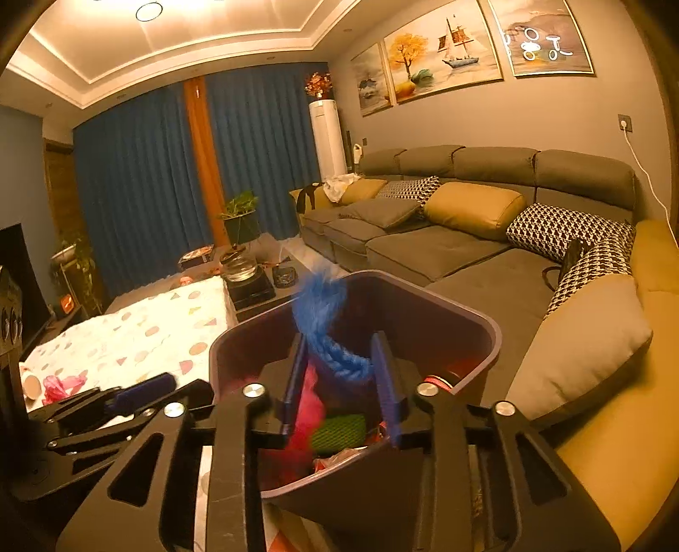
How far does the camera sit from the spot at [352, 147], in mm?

3208 millimeters.

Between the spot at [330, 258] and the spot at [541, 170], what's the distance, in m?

1.798 meters.

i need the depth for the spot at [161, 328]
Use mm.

418 millimeters.

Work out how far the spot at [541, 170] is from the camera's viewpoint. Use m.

1.053 meters.

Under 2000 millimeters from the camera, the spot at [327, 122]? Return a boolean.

False

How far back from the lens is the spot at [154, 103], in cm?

212.2 centimeters.

